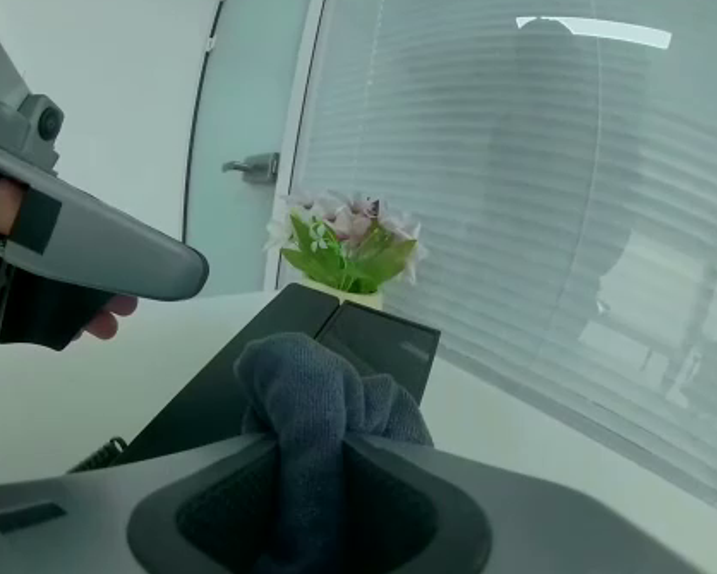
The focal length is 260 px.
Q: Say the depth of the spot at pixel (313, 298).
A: 19.3 cm.
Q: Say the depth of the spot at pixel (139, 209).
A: 98.2 cm.
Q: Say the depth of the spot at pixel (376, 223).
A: 30.9 cm.
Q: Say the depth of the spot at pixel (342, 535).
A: 8.0 cm.
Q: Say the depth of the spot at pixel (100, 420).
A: 11.8 cm.
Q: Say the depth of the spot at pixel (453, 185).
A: 36.7 cm.
